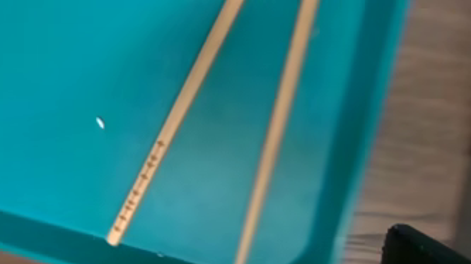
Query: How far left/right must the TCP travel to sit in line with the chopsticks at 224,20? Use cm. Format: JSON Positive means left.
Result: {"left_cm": -2.0}
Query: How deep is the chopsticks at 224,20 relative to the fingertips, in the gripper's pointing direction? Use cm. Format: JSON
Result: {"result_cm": 13.3}
